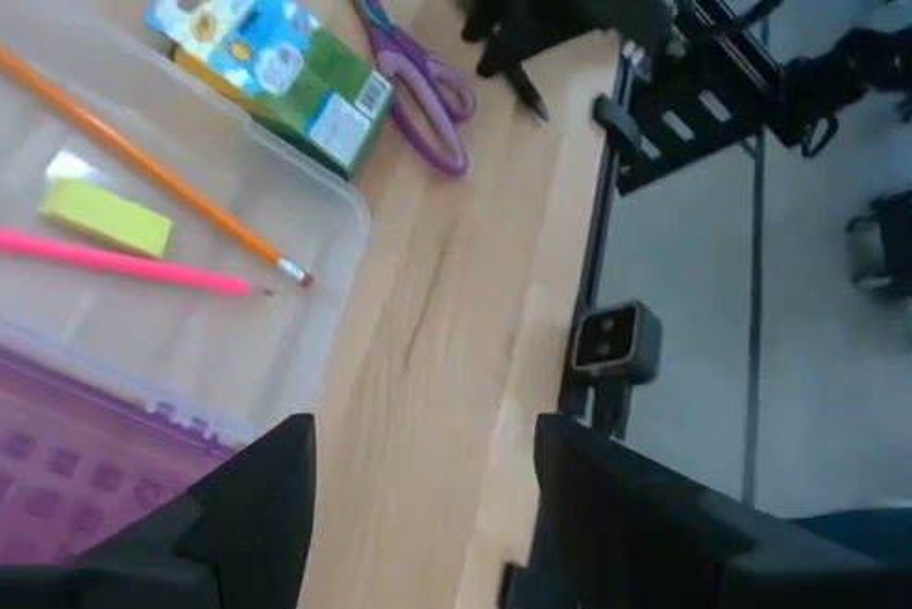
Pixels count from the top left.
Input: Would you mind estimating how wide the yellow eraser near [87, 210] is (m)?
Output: ~0.021 m
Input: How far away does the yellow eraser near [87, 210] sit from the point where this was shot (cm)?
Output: ~24.4 cm
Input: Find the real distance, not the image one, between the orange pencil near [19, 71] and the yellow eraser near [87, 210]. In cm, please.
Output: ~6.6 cm
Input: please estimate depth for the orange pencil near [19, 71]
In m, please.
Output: ~0.247 m
